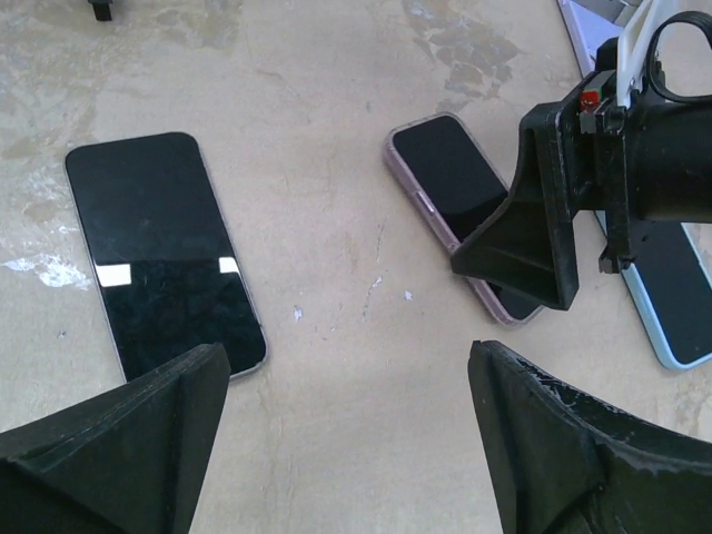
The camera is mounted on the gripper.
From the viewpoint of this photo, the spot at column 40, row 91 is 27.2cm away.
In this photo, of the spot at column 152, row 510 and the spot at column 162, row 33, the more distant one is the spot at column 162, row 33.
The spot at column 515, row 260 is at a depth of 25.4cm.
Checking the spot at column 256, row 27 against the spot at column 352, row 437, the farther from the camera turns out to be the spot at column 256, row 27.
The spot at column 679, row 428 is at a depth of 32.9cm.
The distance from the spot at column 162, row 33 to the spot at column 352, row 437 is 27.2cm.
The vector from the spot at column 515, row 260 to the spot at column 679, row 428 has a length of 20.3cm.
